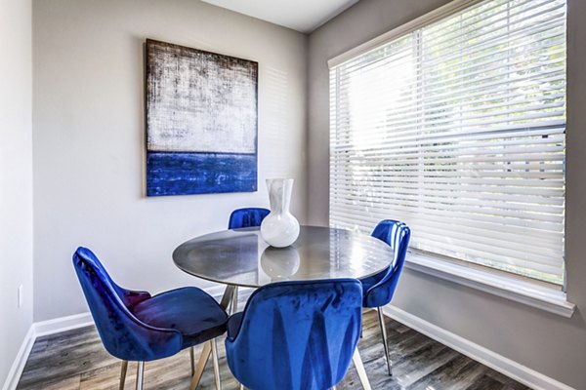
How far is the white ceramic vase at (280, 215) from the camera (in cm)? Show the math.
Edge pixels: (280, 178), (280, 248)
Physical span ≈ 38.6 cm
Span in the image = 248 − 178 = 70 px
Focal length ≈ 320 px
Distance = focal length × physical span ÷ span in the image = 320 × 38.6 ÷ 70 = 176.5 cm
